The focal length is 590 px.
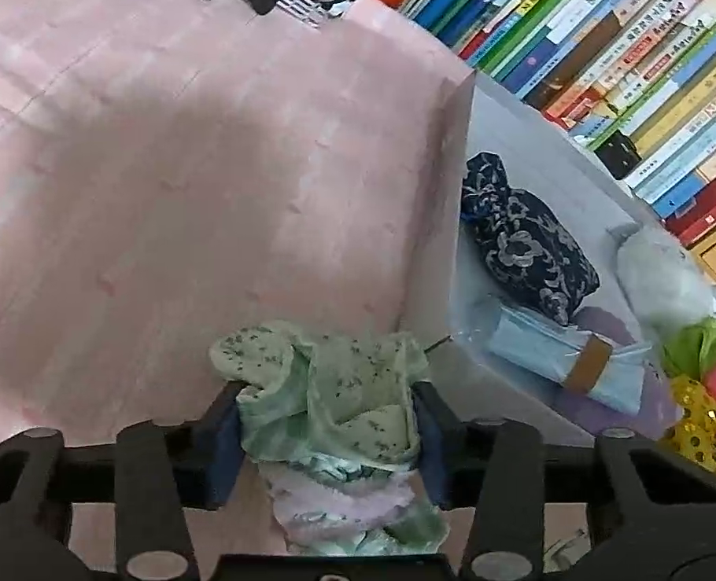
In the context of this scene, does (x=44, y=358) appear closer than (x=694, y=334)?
Yes

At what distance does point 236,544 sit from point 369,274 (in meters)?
0.12

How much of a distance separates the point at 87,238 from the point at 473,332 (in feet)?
0.53

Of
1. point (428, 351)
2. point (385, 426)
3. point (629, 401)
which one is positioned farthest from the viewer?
point (629, 401)

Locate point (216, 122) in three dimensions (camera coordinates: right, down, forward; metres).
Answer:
(-0.060, -0.072, 0.239)

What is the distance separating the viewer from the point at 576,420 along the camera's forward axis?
23.6 cm

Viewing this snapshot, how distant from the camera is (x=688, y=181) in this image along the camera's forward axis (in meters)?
0.51

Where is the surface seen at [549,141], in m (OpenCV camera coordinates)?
(0.129, -0.098, 0.370)

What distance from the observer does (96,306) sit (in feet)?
0.55

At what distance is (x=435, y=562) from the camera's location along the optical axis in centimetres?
6.5

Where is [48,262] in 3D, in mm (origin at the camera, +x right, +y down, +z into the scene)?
(-96, -8, 164)

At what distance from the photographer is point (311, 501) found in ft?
0.45

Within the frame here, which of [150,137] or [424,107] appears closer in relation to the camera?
[150,137]

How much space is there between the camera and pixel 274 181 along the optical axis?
24.0 centimetres

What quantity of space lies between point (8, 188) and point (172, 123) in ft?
0.26

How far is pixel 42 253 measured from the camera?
16.4 centimetres

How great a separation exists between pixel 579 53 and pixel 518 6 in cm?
7.9

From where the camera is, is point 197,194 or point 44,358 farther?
point 197,194

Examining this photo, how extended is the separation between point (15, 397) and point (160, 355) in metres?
0.05

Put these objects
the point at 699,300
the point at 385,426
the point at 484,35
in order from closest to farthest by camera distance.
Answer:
the point at 385,426 → the point at 699,300 → the point at 484,35

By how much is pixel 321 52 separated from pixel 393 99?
0.166 feet

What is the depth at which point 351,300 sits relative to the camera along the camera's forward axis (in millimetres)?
230

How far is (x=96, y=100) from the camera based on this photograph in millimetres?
206
